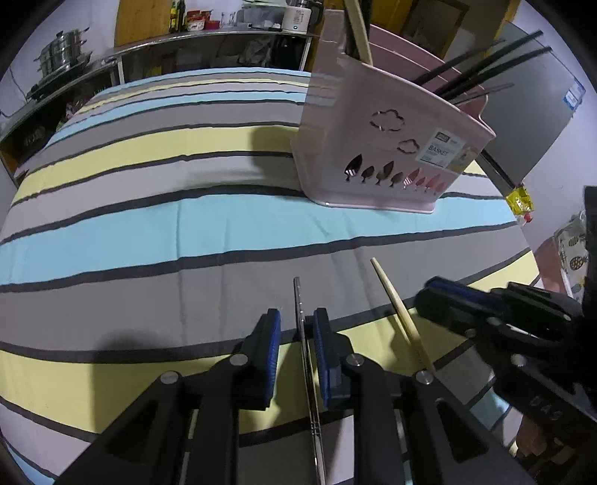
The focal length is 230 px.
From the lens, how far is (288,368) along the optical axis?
11.2cm

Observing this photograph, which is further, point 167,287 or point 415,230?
point 415,230

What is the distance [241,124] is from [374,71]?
159mm

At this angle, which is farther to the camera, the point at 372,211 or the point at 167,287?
the point at 372,211

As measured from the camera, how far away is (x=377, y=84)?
0.297 feet

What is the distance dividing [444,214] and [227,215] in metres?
0.212

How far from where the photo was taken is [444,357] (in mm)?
131

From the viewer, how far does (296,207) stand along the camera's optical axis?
162 millimetres

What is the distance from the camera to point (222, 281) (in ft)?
0.414

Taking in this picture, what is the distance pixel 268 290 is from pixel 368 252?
2.98 inches

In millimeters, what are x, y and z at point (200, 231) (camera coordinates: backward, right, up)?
(-137, -60, 16)

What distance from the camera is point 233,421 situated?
0.167 ft

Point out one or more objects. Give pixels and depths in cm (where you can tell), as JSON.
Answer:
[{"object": "steel pot", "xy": [62, 52]}, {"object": "thin metal chopstick", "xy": [303, 336], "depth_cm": 12.0}, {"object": "striped cloth", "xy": [149, 231], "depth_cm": 12.9}, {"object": "wooden chopstick", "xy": [401, 313], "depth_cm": 13.9}]

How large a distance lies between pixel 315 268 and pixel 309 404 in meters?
0.081

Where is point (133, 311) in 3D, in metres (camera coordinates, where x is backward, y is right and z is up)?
(-0.105, -0.093, -0.031)

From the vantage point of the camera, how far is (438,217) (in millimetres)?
201

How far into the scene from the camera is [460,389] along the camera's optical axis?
0.120 m

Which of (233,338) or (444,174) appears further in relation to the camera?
(444,174)
